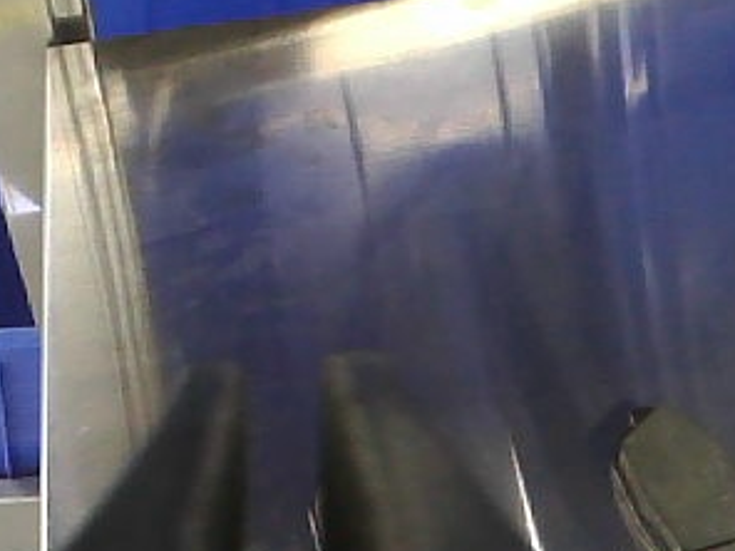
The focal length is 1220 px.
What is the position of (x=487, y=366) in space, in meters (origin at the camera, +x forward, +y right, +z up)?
(0.422, 0.040, -0.030)

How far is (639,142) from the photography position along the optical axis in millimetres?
511

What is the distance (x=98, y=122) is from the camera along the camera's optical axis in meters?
0.53

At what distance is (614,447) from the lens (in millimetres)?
400

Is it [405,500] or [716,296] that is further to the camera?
[716,296]

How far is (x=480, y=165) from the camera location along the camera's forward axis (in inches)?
19.77

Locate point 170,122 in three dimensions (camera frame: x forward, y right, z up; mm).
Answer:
(528, -86, 66)

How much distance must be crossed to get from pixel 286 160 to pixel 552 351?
5.74 inches

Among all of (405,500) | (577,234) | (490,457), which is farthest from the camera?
(577,234)

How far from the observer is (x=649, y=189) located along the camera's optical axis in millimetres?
489

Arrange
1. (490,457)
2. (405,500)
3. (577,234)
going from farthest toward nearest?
1. (577,234)
2. (490,457)
3. (405,500)

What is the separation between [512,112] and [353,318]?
14.1 cm

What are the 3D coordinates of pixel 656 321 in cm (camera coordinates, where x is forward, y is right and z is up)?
(43.7, 9.9, -1.5)

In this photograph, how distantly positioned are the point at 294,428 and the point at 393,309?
0.210ft

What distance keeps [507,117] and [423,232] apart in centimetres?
8.3

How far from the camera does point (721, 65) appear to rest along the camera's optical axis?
54.8cm

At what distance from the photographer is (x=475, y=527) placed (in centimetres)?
8.8

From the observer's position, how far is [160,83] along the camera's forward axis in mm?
550

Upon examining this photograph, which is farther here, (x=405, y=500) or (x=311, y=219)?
(x=311, y=219)

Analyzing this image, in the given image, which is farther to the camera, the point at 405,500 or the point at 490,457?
the point at 490,457

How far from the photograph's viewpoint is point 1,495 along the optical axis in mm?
903

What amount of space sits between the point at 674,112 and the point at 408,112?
111mm

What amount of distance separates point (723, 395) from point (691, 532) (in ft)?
0.19
